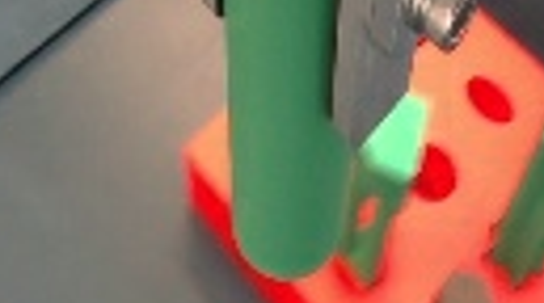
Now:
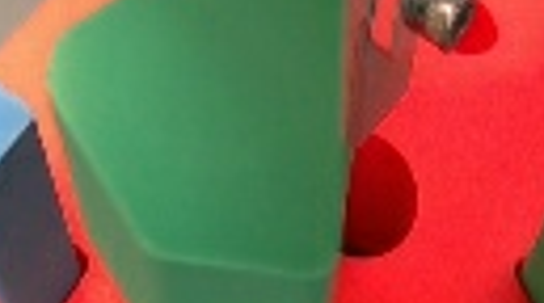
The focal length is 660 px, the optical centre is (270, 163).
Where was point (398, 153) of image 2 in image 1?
[453, 160]
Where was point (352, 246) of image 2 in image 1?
[425, 198]
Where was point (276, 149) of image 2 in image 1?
[405, 147]
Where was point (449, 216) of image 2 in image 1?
[469, 194]
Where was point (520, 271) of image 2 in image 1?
[496, 225]
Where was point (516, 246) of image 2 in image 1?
[497, 215]
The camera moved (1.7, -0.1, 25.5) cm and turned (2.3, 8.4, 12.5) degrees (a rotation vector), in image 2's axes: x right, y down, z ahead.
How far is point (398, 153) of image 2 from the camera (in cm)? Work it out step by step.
Same point in image 1: (453, 160)
Lens distortion: small
Corrected for the turn = (453, 160) rotated by (-2.3, -8.4, -12.5) degrees = (351, 158)
Shift in x = 351 - 398 = -47 px
Pixels from centre = 351 - 270 = 81 px
Depth = (focal length · move right - pixels from centre · move ahead) / shift = (660 · 1.7 - 81 · 25.5) / (-47) = (1122 - 2065.5) / (-47) = -943.5 / (-47) = 20.1 cm
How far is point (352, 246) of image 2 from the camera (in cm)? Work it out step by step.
Same point in image 1: (425, 198)
Lens distortion: small, but non-square pixels can throw off triangulation
Estimated depth ≈ 23.8 cm
